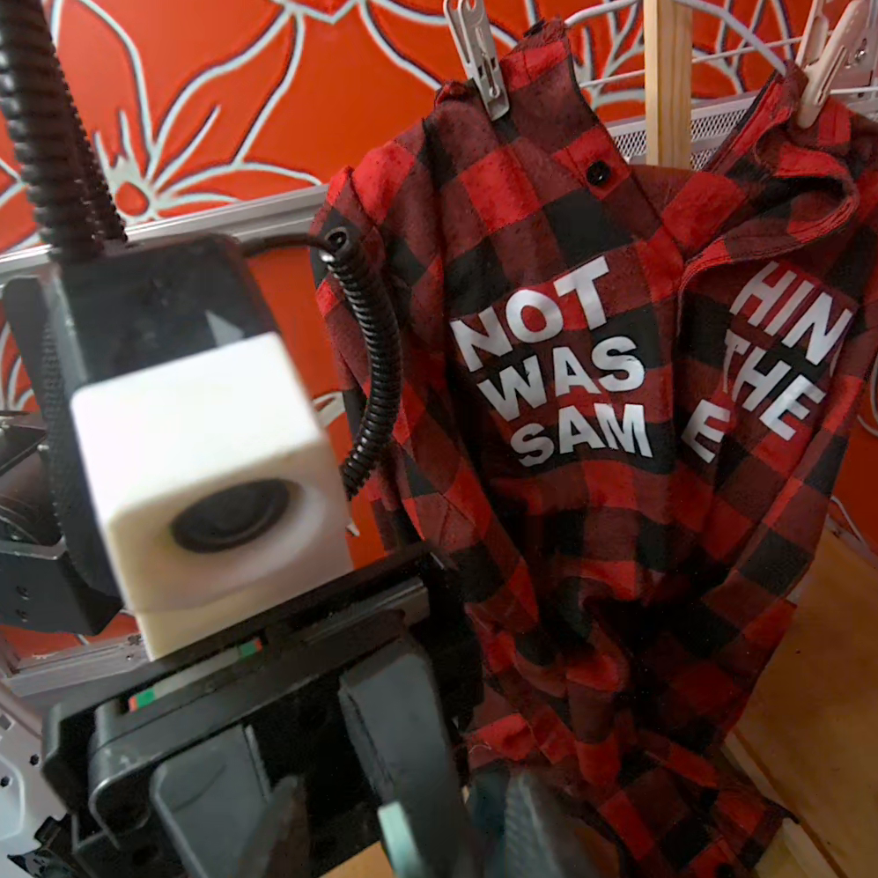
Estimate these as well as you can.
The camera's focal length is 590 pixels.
Measuring horizontal pixel position from the image's left edge, is the grey-white clothespin located at 475,55 nearer to that edge than the cream clothespin located at 819,55? -> yes
From the camera's perspective, should a hand pushing the cream clothespin located at 819,55 sideways away from the gripper start on its left or right side? -> left
